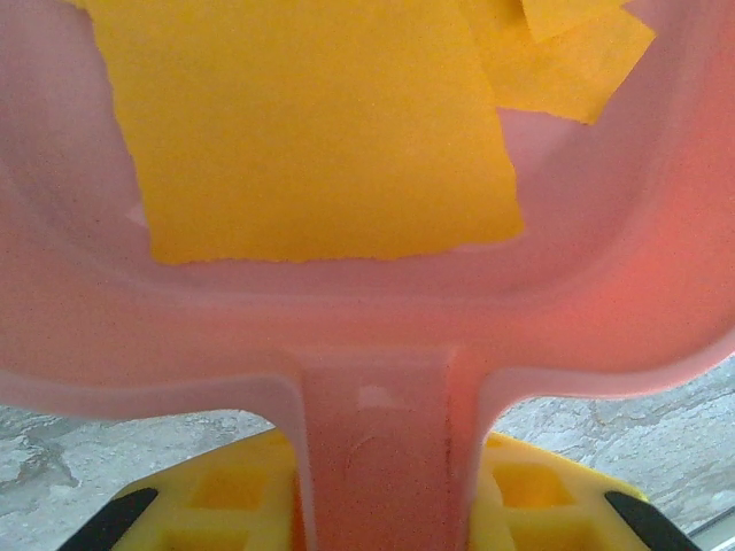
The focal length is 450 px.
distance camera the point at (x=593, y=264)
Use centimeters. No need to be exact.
The depth is 9 centimeters.
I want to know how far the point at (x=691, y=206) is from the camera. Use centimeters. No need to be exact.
The point at (x=691, y=206) sits about 8 centimeters away.
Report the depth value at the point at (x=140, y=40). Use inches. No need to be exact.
Somewhere near 3 inches.
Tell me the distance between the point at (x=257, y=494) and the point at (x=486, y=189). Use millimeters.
Somewhere around 70 millimeters.
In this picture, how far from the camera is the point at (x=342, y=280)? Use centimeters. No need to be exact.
Somewhere near 9 centimeters.
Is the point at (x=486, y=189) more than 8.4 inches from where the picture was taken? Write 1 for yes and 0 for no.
0
